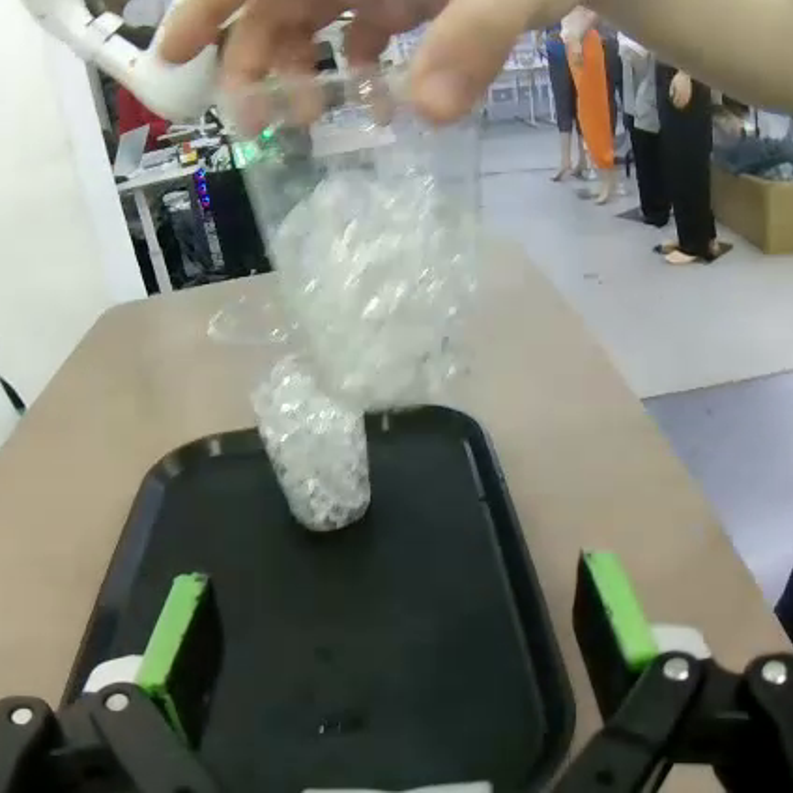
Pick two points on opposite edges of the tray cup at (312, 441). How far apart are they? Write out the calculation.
True span ≈ 5.9 cm
Edge pixels: (270, 458), (362, 421)
Span in pixels = √((362 − 270)² + (458 − 421)²) = 99 px
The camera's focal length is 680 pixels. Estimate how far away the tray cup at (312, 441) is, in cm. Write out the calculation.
Distance from the camera = focal length × true span ÷ span in pixels = 680 × 5.9 ÷ 99 = 40.5 cm
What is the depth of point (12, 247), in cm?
176.2
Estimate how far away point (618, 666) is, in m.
0.10
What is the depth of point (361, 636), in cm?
34.2
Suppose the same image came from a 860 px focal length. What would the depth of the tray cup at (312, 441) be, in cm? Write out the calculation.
Distance from the camera = focal length × true span ÷ span in pixels = 860 × 5.9 ÷ 99 = 51.3 cm
